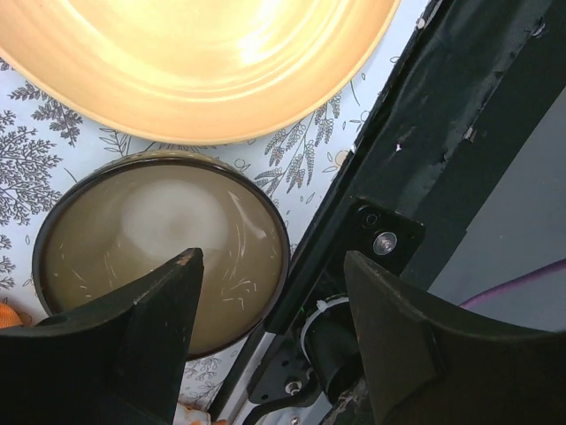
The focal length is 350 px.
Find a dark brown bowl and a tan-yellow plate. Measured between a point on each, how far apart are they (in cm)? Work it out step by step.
Dark brown bowl: at (160, 157), depth: about 13.6 cm
Tan-yellow plate: at (175, 71), depth: about 16.8 cm
Gap in the image plane: about 4.7 cm
Depth gap = 16.8 - 13.6 = 3.2 cm
Total distance = sqrt(gap in the image plane^2 + depth gap^2) = sqrt(4.7^2 + 3.2^2) = 5.7 cm
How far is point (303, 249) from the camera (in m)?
0.25
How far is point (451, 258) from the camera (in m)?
0.29
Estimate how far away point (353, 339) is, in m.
0.23
